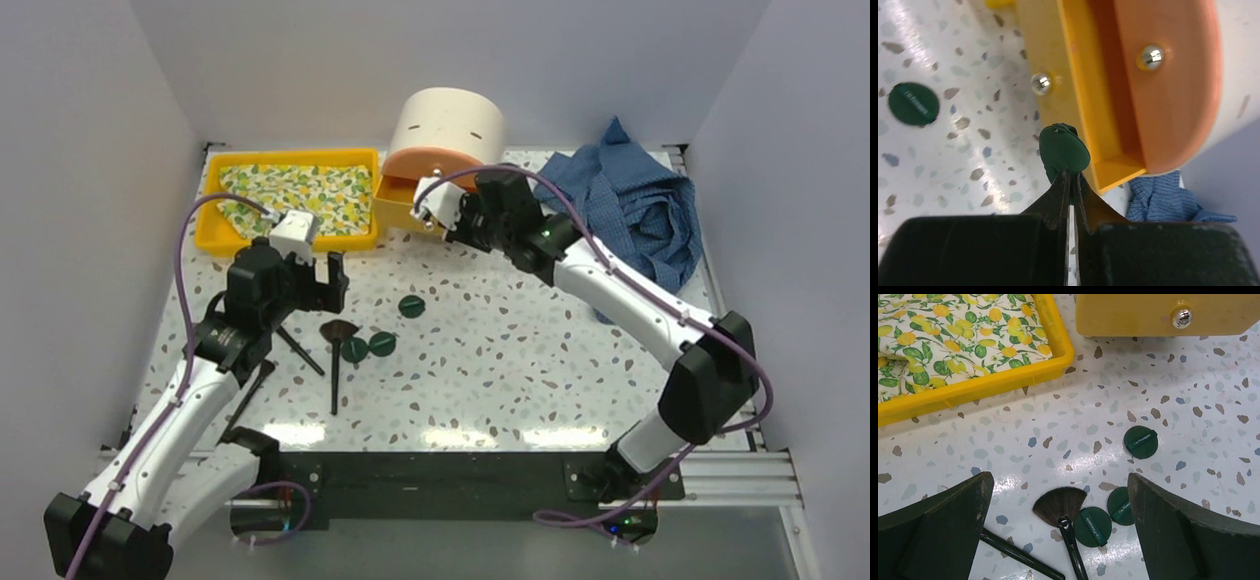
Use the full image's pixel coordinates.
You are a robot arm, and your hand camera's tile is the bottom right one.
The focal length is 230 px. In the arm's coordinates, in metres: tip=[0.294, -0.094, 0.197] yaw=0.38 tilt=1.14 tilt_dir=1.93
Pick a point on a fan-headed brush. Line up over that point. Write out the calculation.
Fan-headed brush: at (1060, 505)
Spot straight below the gripper: (1059, 495)
Gap right in the picture ≈ 0.001 m
Gap up in the picture ≈ -0.014 m
Picture right, in the arm's axes = (cos(yaw), sin(yaw)) = (cos(0.38), sin(0.38)) = (0.929, 0.371)
Picture up, in the arm's axes = (-sin(yaw), cos(yaw)) = (-0.371, 0.929)
Move = gap right × picture right + gap up × picture up = 0.001 × (0.929, 0.371) + (-0.014) × (-0.371, 0.929) = (0.006, -0.013) m
Goal = tip + move = (0.294, -0.094) + (0.006, -0.013) = (0.300, -0.107) m
Distance to move = √(0.006² + (-0.013)²) = 0.014 m
Already lined up (within 0.02 m)? 0.014 < 0.02, so yes
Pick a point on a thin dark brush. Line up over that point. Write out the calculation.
Thin dark brush: at (1018, 556)
Spot straight below the gripper: (1059, 495)
Gap right in the picture ≈ -0.051 m
Gap up in the picture ≈ -0.076 m
Picture right, in the arm's axes = (cos(yaw), sin(yaw)) = (cos(0.38), sin(0.38)) = (0.929, 0.371)
Picture up, in the arm's axes = (-sin(yaw), cos(yaw)) = (-0.371, 0.929)
Move = gap right × picture right + gap up × picture up = -0.051 × (0.929, 0.371) + (-0.076) × (-0.371, 0.929) = (-0.019, -0.090) m
Goal = tip + move = (0.294, -0.094) + (-0.019, -0.090) = (0.275, -0.184) m
Distance to move = √((-0.019)² + (-0.090)²) = 0.092 m
Already lined up (within 0.02 m)? 0.092 ≥ 0.02, so no
